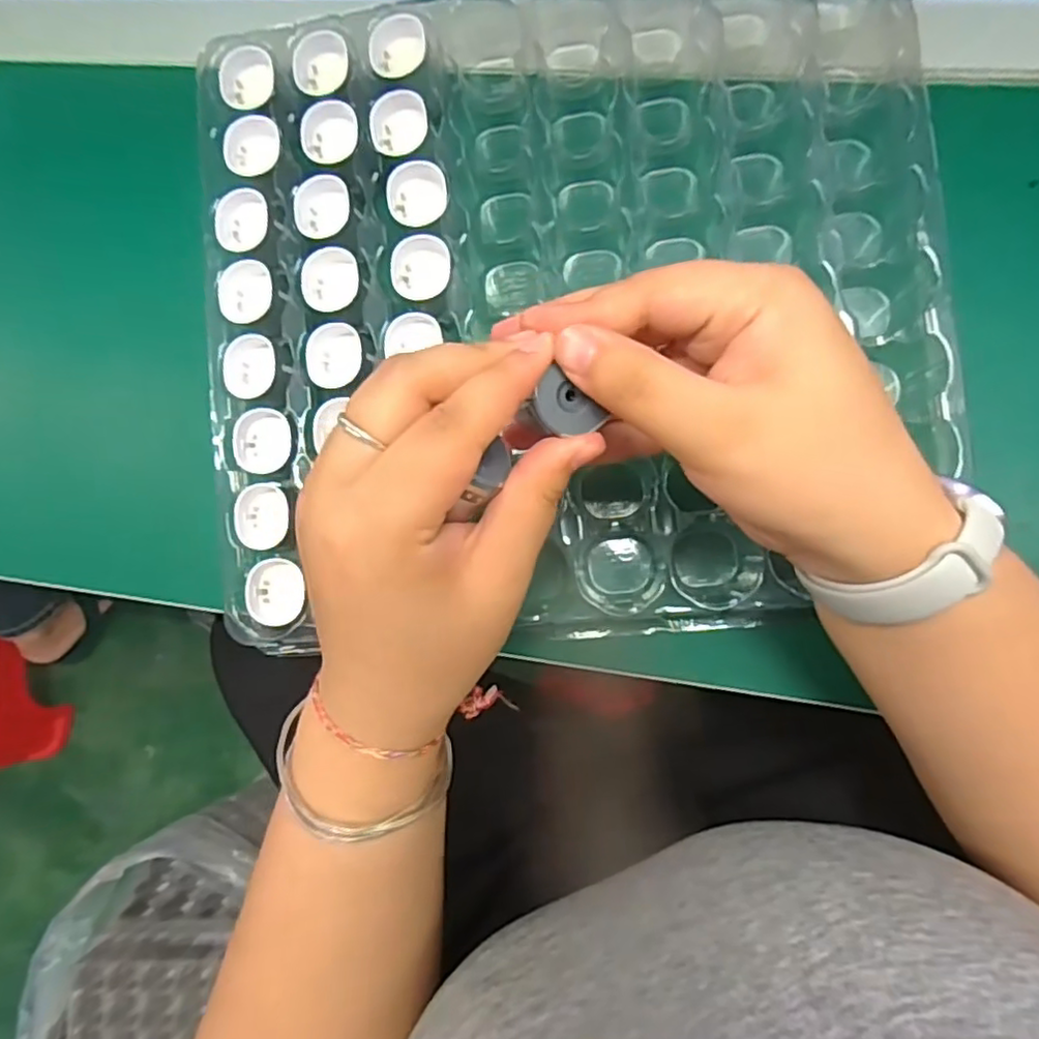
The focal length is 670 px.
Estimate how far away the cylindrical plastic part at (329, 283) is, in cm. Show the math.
Endpoints: (330, 246), (330, 313)
Physical span ~ 3.2 cm
Span in the image = 313 - 246 = 67 px
Distance = focal length * physical span / span in the image = 670 * 3.2 / 67 = 32.0 cm
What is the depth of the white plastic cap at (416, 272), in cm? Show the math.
Endpoints: (420, 234), (420, 302)
Physical span ~ 3.2 cm
Span in the image = 302 - 234 = 68 px
Distance = focal length * physical span / span in the image = 670 * 3.2 / 68 = 31.5 cm
